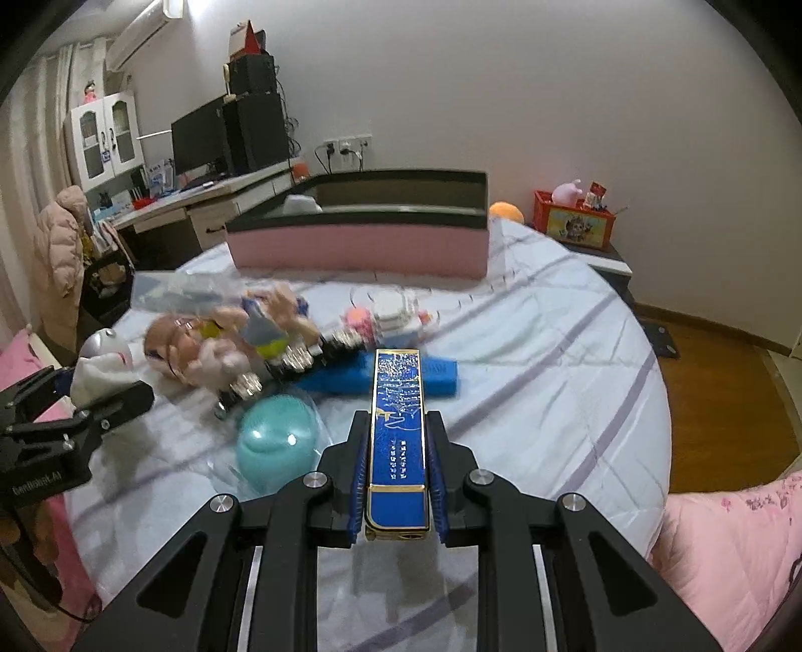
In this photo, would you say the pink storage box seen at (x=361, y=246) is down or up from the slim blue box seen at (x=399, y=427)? up
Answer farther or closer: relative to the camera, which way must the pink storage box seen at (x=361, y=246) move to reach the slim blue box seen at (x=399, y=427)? closer
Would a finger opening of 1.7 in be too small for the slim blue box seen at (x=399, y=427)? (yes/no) no
